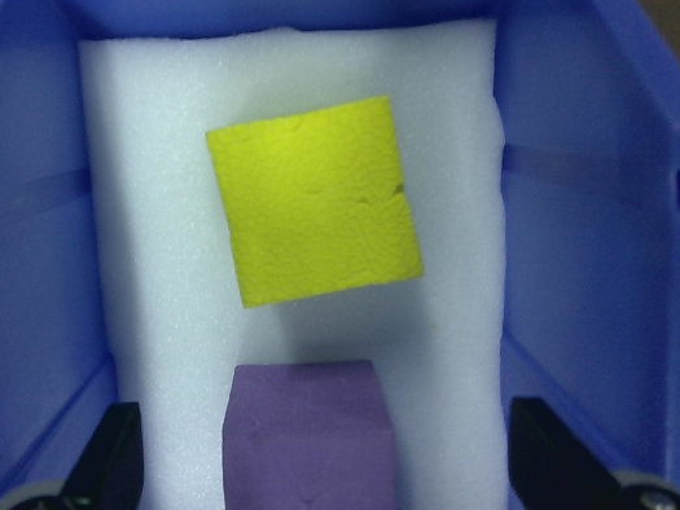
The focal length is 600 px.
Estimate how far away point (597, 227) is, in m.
0.175
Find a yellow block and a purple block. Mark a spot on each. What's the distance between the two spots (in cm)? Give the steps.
Yellow block: at (316, 201), depth ≈ 18.8 cm
Purple block: at (311, 434), depth ≈ 20.2 cm
Difference in the image plane ≈ 7.9 cm
Depth difference = 20.2 − 18.8 = 1.4 cm
Distance = √(difference in the image plane² + depth difference²) = √(7.9² + 1.4²) = 8.0 cm
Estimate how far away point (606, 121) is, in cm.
16.6
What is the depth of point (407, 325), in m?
0.256
